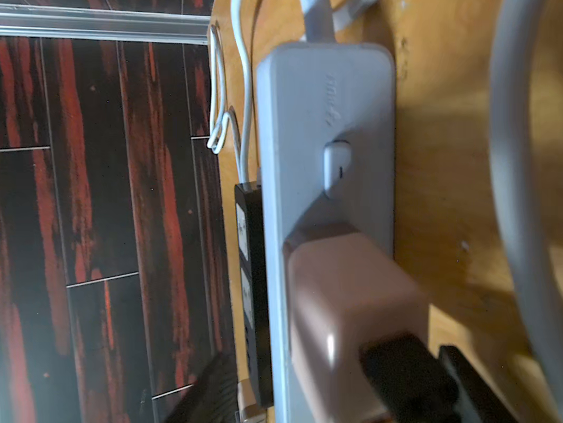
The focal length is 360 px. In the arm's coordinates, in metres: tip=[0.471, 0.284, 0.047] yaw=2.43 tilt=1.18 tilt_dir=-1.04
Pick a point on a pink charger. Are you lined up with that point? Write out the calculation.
Pink charger: at (350, 318)
Spot straight below the gripper: (328, 367)
Gap right in the picture ~ 0.017 m
Gap up in the picture ~ 0.024 m
Picture right, in the arm's axes = (cos(yaw), sin(yaw)) = (cos(2.43), sin(2.43)) = (-0.757, 0.653)
Picture up, in the arm's axes = (-sin(yaw), cos(yaw)) = (-0.653, -0.757)
Move = gap right * picture right + gap up * picture up = 0.017 * (-0.757, 0.653) + 0.024 * (-0.653, -0.757) = (-0.029, -0.007) m
Target = tip + move = (0.471, 0.284) + (-0.029, -0.007) = (0.442, 0.277) m
Distance to move = sqrt((-0.029)**2 + (-0.007)**2) = 0.030 m
Lined up (within 0.02 m)? 0.030 >= 0.02, so no
